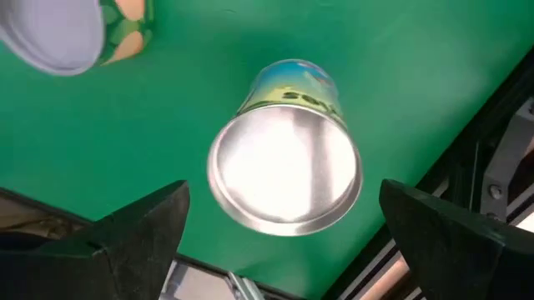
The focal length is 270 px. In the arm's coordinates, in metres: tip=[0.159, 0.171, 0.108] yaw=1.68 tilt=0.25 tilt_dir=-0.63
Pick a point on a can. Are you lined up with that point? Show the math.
Can: pixel (284, 161)
Going straight down, the gripper lands at: (298, 143)
Gap right in the picture: about -0.006 m
Gap up in the picture: about -0.012 m
Picture right, in the arm's axes = (cos(yaw), sin(yaw)) = (cos(1.68), sin(1.68)) = (-0.109, 0.994)
Picture up, in the arm's axes = (-sin(yaw), cos(yaw)) = (-0.994, -0.109)
Move = gap right * picture right + gap up * picture up = -0.006 * (-0.109, 0.994) + (-0.012) * (-0.994, -0.109) = (0.013, -0.005) m
New position = tip + move = (0.159, 0.171) + (0.013, -0.005) = (0.172, 0.166) m
Distance to move = sqrt(0.013^2 + (-0.005)^2) = 0.014 m
Lined up (within 0.02 m)? 0.014 < 0.02, so yes
